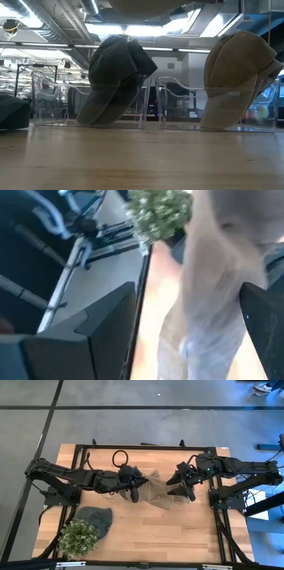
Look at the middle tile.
- horizontal and vertical gripper correction for the tan hat at <228, 255>: right 2 cm, up 2 cm
